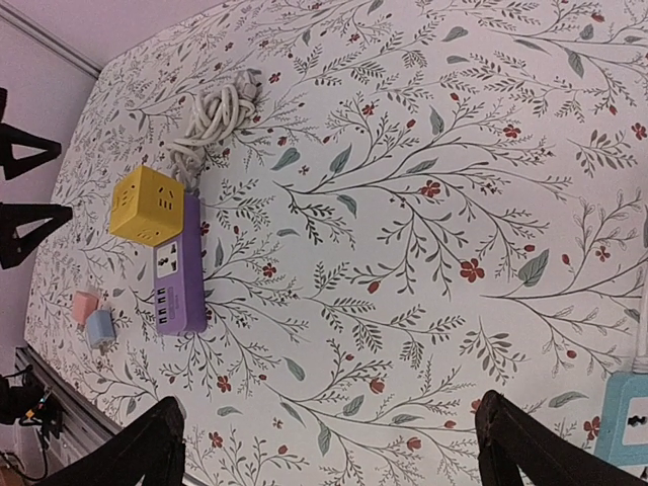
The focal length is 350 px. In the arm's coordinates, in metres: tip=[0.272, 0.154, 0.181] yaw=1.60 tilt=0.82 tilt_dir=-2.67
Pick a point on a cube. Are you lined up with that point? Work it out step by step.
Cube: at (147, 206)
Where the gripper would land if lowered straight down: (423, 368)
Error right in the image ~ -0.225 m
Error up in the image ~ 0.145 m
Image right, in the arm's axes = (cos(yaw), sin(yaw)) = (cos(1.60), sin(1.60)) = (-0.029, 1.000)
Image up, in the arm's axes = (-sin(yaw), cos(yaw)) = (-1.000, -0.029)
Move = error right * image right + error up * image up = -0.225 * (-0.029, 1.000) + 0.145 * (-1.000, -0.029) = (-0.138, -0.229) m
Goal = tip + move = (0.272, 0.154) + (-0.138, -0.229) = (0.134, -0.075) m
Length of the move = sqrt((-0.138)**2 + (-0.229)**2) = 0.267 m
Lined up (within 0.02 m)? 0.267 >= 0.02, so no
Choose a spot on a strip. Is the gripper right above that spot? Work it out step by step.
Strip: at (180, 277)
Where the gripper would land if lowered straight down: (423, 368)
Error right in the image ~ -0.225 m
Error up in the image ~ 0.085 m
Image right, in the arm's axes = (cos(yaw), sin(yaw)) = (cos(1.60), sin(1.60)) = (-0.029, 1.000)
Image up, in the arm's axes = (-sin(yaw), cos(yaw)) = (-1.000, -0.029)
Move = error right * image right + error up * image up = -0.225 * (-0.029, 1.000) + 0.085 * (-1.000, -0.029) = (-0.078, -0.227) m
Goal = tip + move = (0.272, 0.154) + (-0.078, -0.227) = (0.194, -0.073) m
Length of the move = sqrt((-0.078)**2 + (-0.227)**2) = 0.240 m
Lined up (within 0.02 m)? 0.240 >= 0.02, so no
